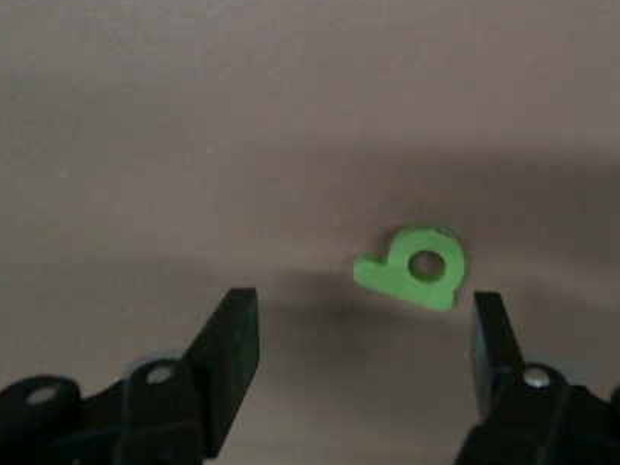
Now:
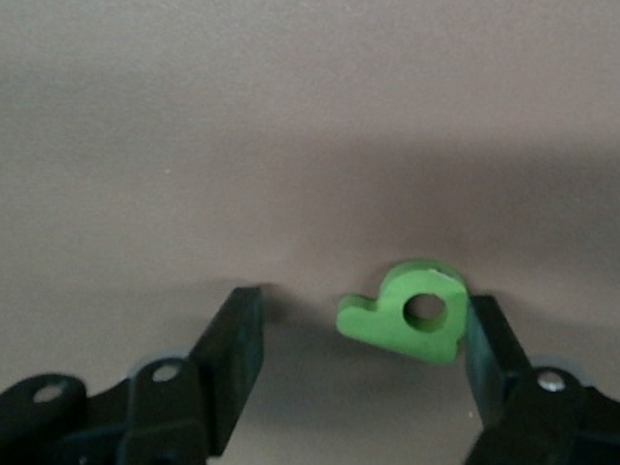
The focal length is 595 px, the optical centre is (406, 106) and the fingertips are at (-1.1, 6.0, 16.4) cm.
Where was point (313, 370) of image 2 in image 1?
[327, 323]
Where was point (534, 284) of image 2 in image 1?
[521, 264]
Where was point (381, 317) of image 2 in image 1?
[390, 270]
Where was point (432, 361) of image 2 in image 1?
[432, 307]
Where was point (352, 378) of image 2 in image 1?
[365, 323]
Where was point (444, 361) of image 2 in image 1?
[443, 307]
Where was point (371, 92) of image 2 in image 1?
[379, 85]
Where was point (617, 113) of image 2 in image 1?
[585, 103]
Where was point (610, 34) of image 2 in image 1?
[577, 35]
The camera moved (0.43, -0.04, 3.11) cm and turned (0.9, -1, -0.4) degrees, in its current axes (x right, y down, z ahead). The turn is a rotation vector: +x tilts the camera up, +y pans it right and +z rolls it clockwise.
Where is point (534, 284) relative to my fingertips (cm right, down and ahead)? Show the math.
In image 1: (521, 264)
Lens distortion: small
With the camera's turn undone = (521, 264) rotated by (-0.9, 1, 0.4) degrees = (531, 275)
Shift in y = 275 - 284 = -9 px, too small to triangulate
Depth ≈ 15.8 cm
Right of the camera = (x - centre x) × depth / focal length = (534 - 406) × 15.8 / 595 = 3.4 cm
Down from the camera = (y - centre y) × depth / focal length = (284 - 106) × 15.8 / 595 = 4.7 cm
From the fingertips = (right, down, depth) - fingertips = (3.4, 4.7, 15.8) - (-1.1, 6.0, 16.4) = (4.5, -1.3, -0.6) cm
Between the fingers? maybe
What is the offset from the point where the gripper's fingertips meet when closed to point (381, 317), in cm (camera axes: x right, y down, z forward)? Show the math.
In image 1: (390, 270)
Lens distortion: small
With the camera's turn undone = (390, 270) rotated by (-0.9, 1, 0.4) degrees = (399, 280)
Shift in y = 280 - 317 = -37 px
Pixels from centre = 280 - 106 = 174 px
Depth = (focal length × move down - pixels from centre × move ahead) / shift = (595 × (-0.04) - 174 × 3.11) / (-37) = (-23.8 - 541.14) / (-37) = -564.94 / (-37) = 15.3 cm
Right of the camera = (x - centre x) × depth / focal length = (381 - 406) × 15.3 / 595 = -0.6 cm
Down from the camera = (y - centre y) × depth / focal length = (317 - 106) × 15.3 / 595 = 5.4 cm
From the fingertips = (right, down, depth) - fingertips = (-0.6, 5.4, 15.3) - (-1.1, 6.0, 16.4) = (0.5, -0.6, -1.1) cm
Between the fingers? yes
